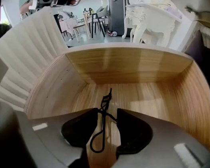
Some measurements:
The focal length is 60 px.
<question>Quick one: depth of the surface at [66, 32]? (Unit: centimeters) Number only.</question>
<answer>186.2</answer>
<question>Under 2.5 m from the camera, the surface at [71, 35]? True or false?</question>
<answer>true</answer>
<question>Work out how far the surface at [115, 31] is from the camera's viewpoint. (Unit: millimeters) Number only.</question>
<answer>1230</answer>
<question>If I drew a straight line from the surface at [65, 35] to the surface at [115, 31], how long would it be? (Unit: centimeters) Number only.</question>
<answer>233.3</answer>
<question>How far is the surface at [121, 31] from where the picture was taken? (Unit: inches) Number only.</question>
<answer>47.3</answer>
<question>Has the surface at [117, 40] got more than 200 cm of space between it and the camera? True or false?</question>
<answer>false</answer>
